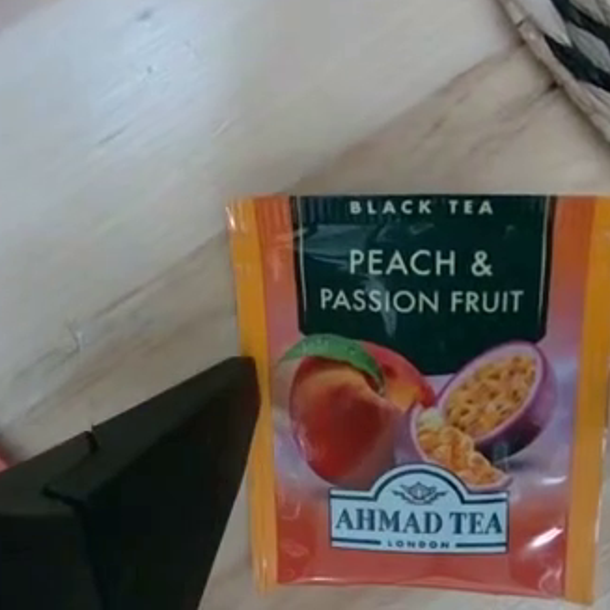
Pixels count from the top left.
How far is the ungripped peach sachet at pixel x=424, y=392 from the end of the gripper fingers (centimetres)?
1.0 centimetres

